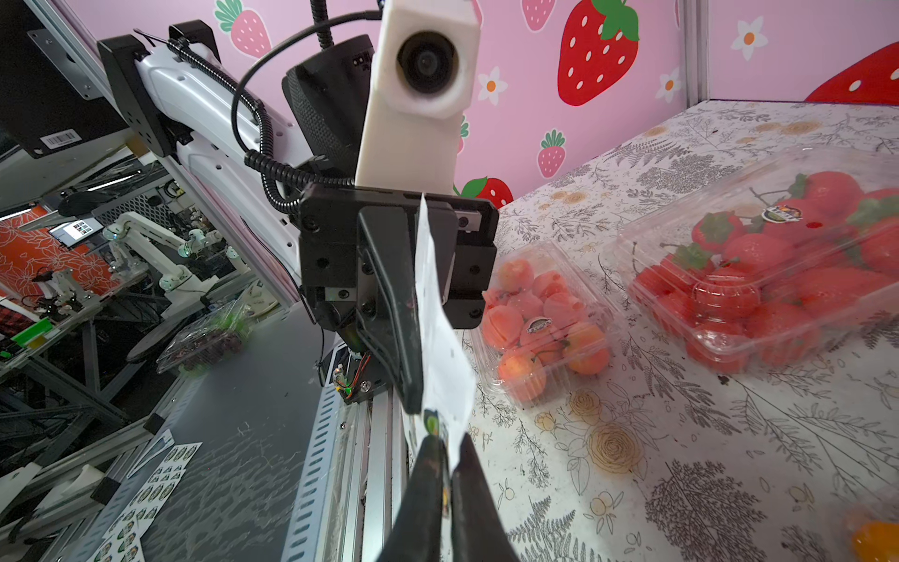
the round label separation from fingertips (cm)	31.9
